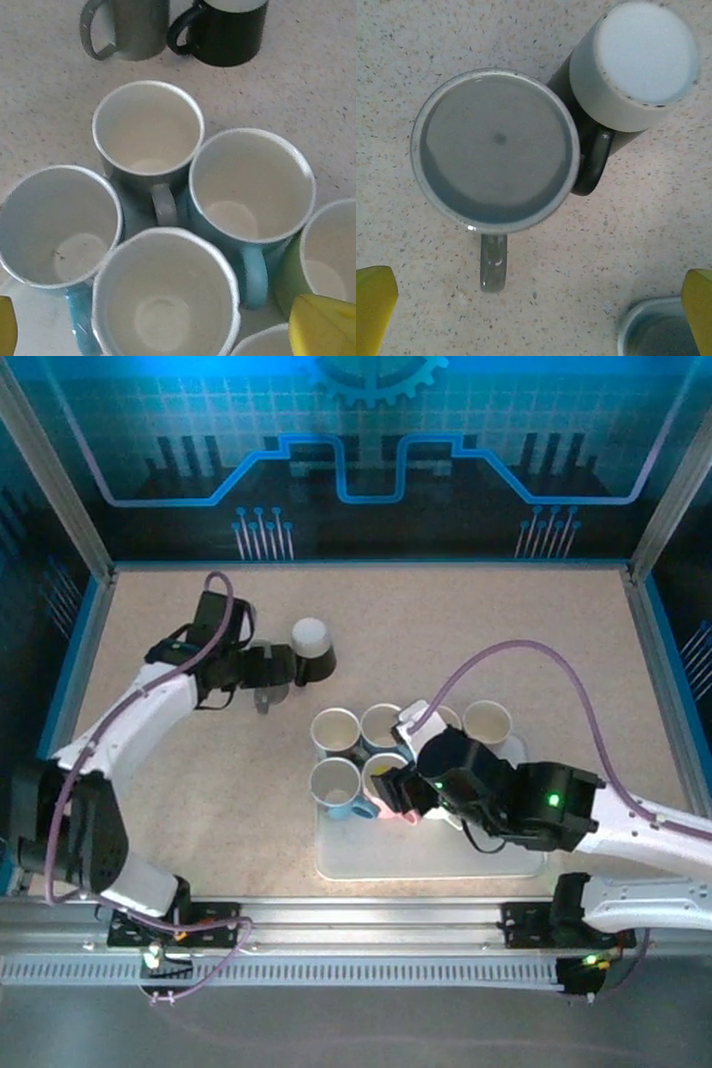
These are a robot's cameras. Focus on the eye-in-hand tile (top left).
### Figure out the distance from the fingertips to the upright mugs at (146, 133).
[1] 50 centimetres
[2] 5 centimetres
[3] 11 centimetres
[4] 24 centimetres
[4]

